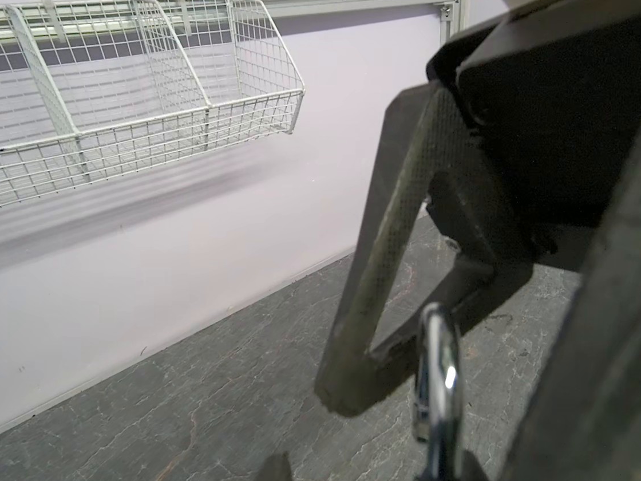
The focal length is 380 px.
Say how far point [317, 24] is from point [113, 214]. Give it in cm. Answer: Estimated: 38.4 centimeters.
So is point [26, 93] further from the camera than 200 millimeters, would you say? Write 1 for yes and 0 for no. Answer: 1
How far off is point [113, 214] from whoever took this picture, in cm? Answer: Close to 52.7 centimeters.
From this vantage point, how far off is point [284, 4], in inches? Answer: 20.9 inches from the camera.
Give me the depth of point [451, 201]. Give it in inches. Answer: About 4.2 inches from the camera.
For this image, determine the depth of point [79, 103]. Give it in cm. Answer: 45.7 centimeters or so.
